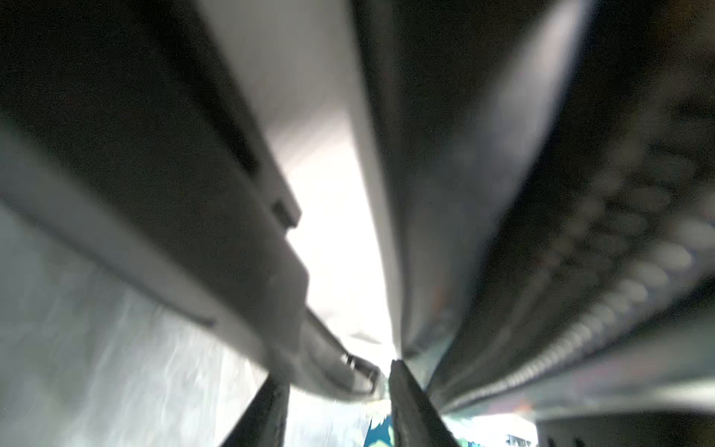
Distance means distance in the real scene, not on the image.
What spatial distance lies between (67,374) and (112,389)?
1.7 cm

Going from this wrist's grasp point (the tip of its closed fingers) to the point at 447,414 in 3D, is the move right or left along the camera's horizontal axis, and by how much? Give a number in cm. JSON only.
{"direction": "right", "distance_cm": 2.7}

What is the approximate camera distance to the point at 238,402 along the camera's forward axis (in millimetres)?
149

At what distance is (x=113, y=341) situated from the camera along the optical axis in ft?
0.275

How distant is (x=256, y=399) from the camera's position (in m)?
0.070

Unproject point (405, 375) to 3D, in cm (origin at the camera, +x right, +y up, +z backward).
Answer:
(2.0, -4.5, -8.0)

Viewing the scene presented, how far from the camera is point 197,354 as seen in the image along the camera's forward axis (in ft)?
0.380

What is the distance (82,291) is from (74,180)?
6.5 centimetres

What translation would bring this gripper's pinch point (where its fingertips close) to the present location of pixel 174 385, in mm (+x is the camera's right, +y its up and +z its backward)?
(-73, -14, -14)

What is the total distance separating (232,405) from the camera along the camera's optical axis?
0.146 m

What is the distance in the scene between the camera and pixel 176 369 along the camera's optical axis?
107mm

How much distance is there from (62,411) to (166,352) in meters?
0.030

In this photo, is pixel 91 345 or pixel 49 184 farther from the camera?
pixel 91 345

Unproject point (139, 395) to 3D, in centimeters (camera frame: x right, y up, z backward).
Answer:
(-7.8, -6.0, -9.5)

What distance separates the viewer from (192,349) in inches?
4.44

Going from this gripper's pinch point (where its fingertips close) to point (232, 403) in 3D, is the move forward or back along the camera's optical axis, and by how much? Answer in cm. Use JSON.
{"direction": "forward", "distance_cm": 5.1}

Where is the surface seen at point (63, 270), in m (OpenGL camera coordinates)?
(-0.079, -0.011, -0.069)

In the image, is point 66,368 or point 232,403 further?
point 232,403

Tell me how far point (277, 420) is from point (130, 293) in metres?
0.065

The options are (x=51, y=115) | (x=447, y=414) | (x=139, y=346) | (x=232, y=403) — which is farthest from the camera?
(x=232, y=403)

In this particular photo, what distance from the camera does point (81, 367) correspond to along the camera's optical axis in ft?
0.252

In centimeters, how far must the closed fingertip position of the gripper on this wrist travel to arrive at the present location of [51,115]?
9.7

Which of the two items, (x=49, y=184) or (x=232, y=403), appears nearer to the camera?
(x=49, y=184)

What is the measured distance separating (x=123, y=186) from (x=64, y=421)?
0.294 feet

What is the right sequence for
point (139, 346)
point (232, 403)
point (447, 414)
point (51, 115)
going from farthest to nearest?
1. point (232, 403)
2. point (139, 346)
3. point (447, 414)
4. point (51, 115)

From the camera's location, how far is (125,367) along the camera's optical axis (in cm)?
8.8
